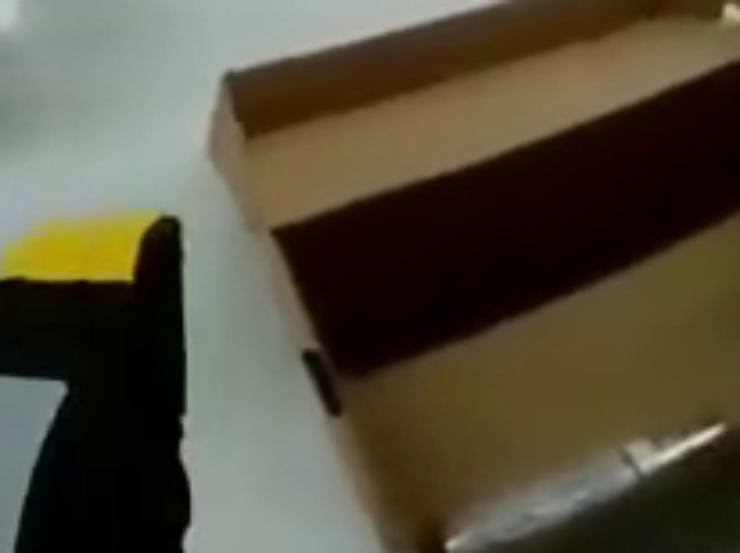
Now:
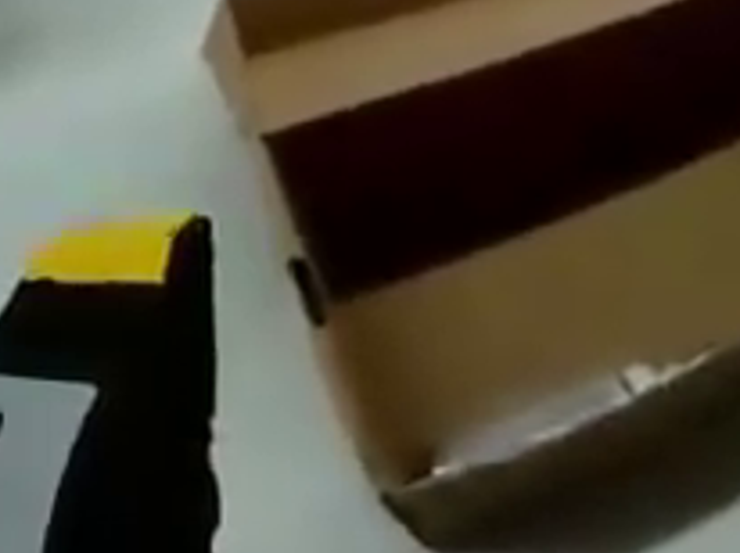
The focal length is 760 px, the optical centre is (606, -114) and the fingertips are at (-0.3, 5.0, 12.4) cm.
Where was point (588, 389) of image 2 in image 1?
[594, 466]
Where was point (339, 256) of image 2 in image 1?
[348, 341]
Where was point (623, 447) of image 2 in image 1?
[631, 515]
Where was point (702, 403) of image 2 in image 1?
[706, 473]
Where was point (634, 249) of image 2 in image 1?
[634, 327]
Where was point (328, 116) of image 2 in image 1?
[334, 210]
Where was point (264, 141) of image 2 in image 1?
[272, 236]
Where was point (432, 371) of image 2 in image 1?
[442, 451]
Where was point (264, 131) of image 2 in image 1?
[271, 225]
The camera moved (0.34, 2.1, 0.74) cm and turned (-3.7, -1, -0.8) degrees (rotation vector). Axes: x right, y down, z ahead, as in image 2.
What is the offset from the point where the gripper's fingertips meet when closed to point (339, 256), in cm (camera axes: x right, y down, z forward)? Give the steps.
Match in image 1: (348, 341)
Lens distortion: too large to triangulate
Depth ≈ 29.1 cm
Right of the camera ≈ -11.8 cm
Down from the camera ≈ 16.3 cm
Offset = (right, down, depth) − fingertips = (-11.8, 16.3, 29.1) − (-0.3, 5.0, 12.4) = (-11.5, 11.3, 16.7) cm
Between the fingers? no
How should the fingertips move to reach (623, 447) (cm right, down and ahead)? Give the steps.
Match in image 1: (631, 515)
Lens distortion: large, but it has little effect on this depth
Corrected for the turn = (631, 515) rotated by (3.7, 1, 0.8) degrees = (635, 437)
Parallax in x = 635 − 623 = 12 px
Pixels from centre = 635 − 606 = 29 px
Depth = (focal length × move right − pixels from centre × move ahead) / parallax = (760 × 0.34 − 29 × 0.74) / 12 = (258.4 − 21.46) / 12 = 236.94 / 12 = 19.7 cm
Right of the camera ≈ 0.5 cm
Down from the camera ≈ 18.2 cm
Offset = (right, down, depth) − fingertips = (0.5, 18.2, 19.7) − (-0.3, 5.0, 12.4) = (0.8, 13.2, 7.3) cm
Between the fingers? no
